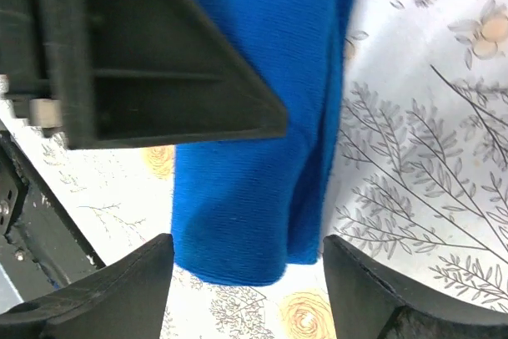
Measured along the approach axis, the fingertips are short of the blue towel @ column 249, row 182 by 21 millimetres.
